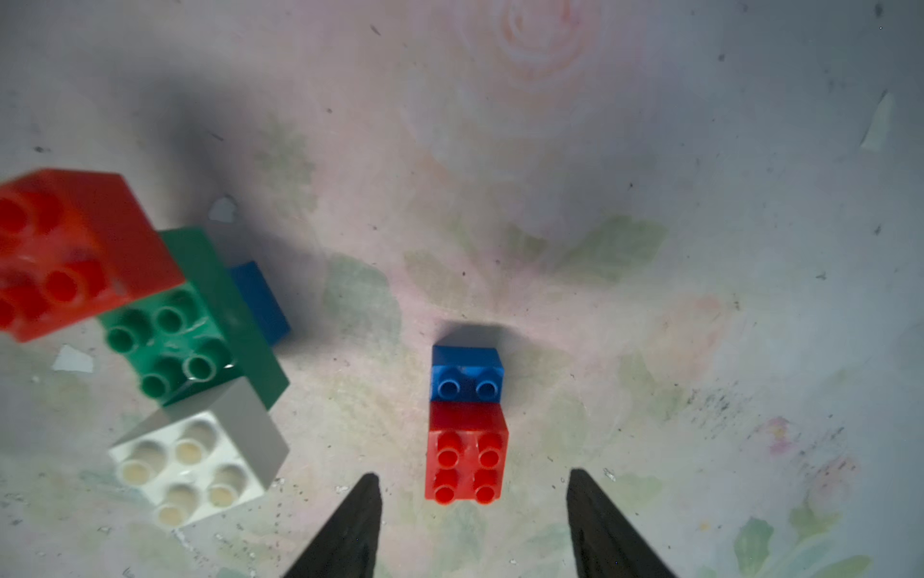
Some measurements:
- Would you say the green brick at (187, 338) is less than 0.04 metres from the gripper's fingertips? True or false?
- false
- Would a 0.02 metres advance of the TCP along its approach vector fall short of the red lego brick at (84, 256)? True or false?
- false
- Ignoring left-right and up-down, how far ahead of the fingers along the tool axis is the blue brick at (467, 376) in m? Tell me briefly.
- 0.049 metres forward.
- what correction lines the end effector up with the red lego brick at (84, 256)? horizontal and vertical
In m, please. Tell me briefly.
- Shift 0.091 metres left and 0.061 metres up.
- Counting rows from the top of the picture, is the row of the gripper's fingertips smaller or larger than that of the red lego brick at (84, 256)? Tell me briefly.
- The row number is larger for the gripper's fingertips.
